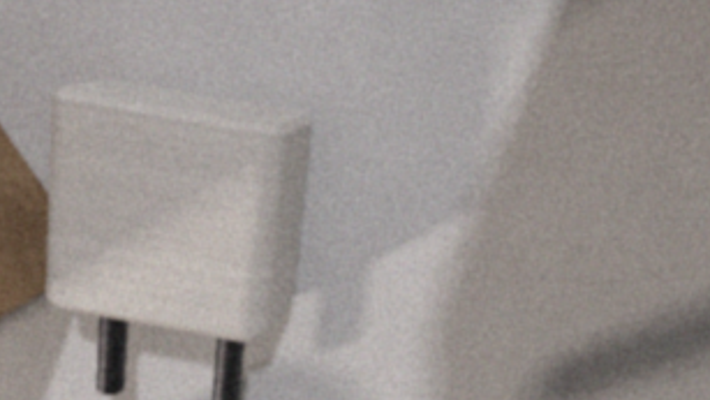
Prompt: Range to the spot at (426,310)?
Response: The spot at (426,310) sits 14.3 cm from the camera.

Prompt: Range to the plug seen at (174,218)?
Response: The plug seen at (174,218) sits 12.9 cm from the camera.

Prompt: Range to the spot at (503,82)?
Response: The spot at (503,82) sits 13.3 cm from the camera.

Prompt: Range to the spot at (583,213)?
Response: The spot at (583,213) sits 13.4 cm from the camera.

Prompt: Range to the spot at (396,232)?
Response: The spot at (396,232) sits 14.2 cm from the camera.

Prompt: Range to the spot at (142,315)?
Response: The spot at (142,315) sits 13.3 cm from the camera.

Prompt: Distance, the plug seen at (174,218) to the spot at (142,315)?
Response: The spot at (142,315) lies at a distance from the plug seen at (174,218) of about 1.6 cm.

